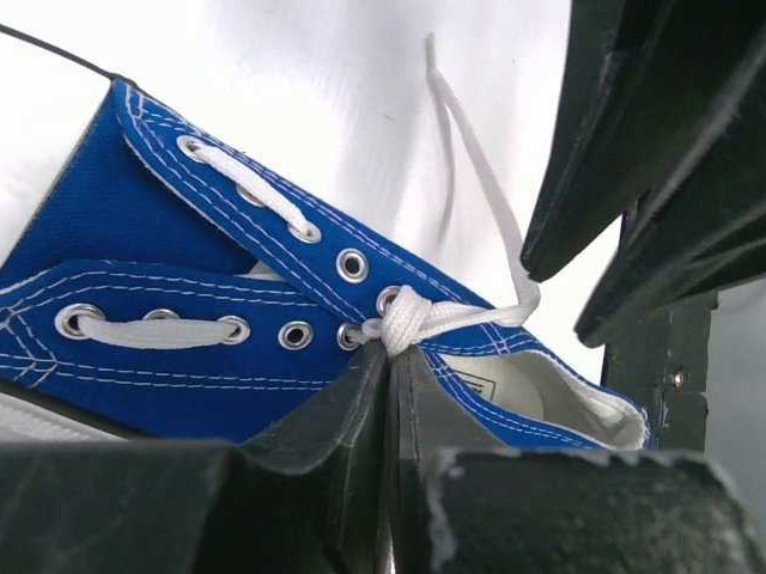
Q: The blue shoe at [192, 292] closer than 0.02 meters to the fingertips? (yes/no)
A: No
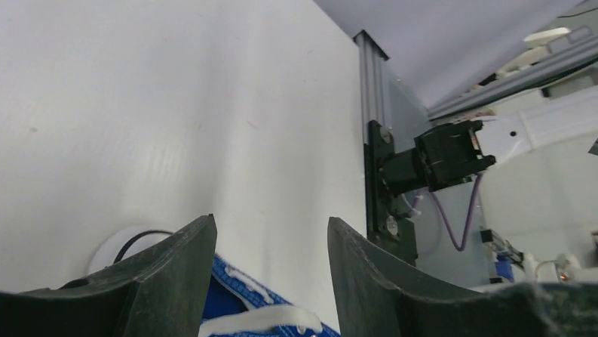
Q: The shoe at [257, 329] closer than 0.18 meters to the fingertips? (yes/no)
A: Yes
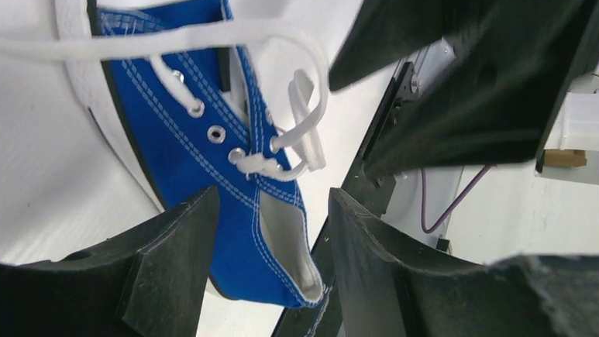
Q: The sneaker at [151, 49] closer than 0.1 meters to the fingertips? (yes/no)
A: Yes
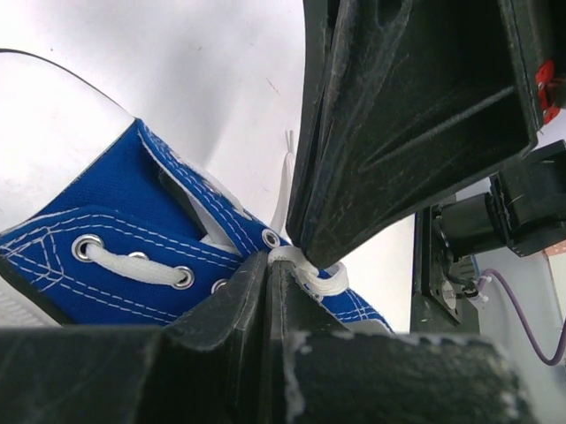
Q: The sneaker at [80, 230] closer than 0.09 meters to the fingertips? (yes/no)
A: Yes
